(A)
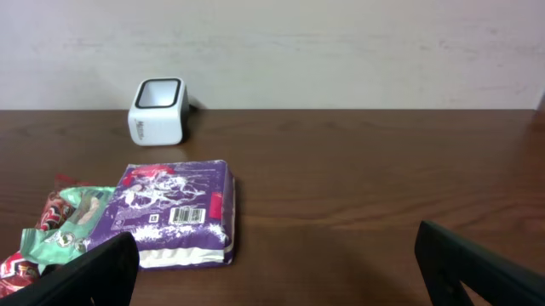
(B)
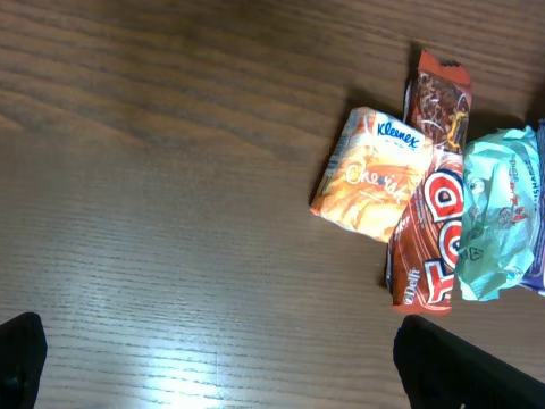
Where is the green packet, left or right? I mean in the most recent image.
right

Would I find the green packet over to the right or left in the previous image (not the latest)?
left

